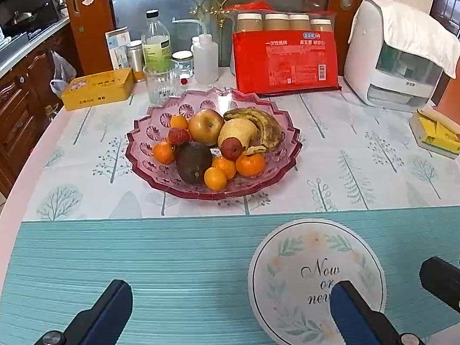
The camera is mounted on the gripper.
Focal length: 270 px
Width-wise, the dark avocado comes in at 0.054 m.
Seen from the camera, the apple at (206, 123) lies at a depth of 0.437 m.
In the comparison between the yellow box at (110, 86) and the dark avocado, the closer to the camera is the dark avocado.
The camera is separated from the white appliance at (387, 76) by 0.508 m.
